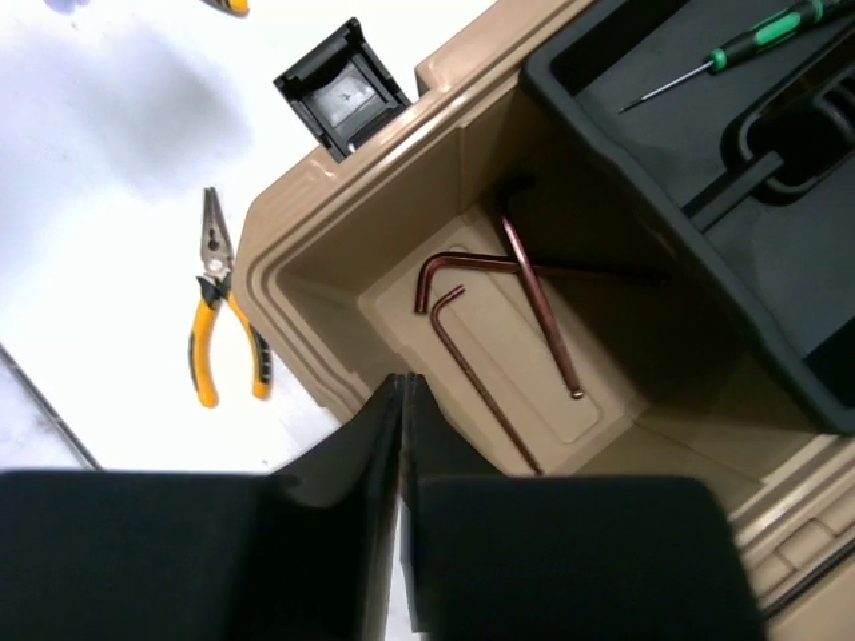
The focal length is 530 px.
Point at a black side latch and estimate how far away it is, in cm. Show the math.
Location: (339, 90)
Opposite edges: (305, 122), (380, 62)
Span in pixels = sqrt((380 - 305)^2 + (122 - 62)^2) = 96 px
True span ≈ 4.7 cm
Distance from the camera = focal length * true span / span in pixels = 530 * 4.7 / 96 = 25.9 cm
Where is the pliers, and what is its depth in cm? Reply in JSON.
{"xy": [218, 257], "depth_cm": 38.9}
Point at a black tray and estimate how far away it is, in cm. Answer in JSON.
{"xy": [779, 261], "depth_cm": 25.3}
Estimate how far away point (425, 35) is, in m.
0.393
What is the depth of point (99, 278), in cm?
40.2
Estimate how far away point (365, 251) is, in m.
0.297
